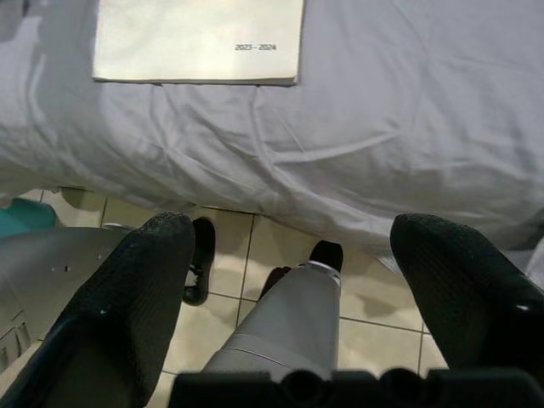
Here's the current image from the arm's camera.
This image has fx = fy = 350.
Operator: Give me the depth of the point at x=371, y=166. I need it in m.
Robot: 0.312m
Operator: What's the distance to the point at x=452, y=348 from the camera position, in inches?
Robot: 3.0in
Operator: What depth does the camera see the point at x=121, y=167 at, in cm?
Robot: 36.3cm
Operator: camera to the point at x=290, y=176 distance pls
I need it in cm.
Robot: 33.3cm
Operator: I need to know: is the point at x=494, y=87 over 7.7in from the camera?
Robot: yes
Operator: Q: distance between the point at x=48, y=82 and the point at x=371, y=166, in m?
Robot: 0.333m
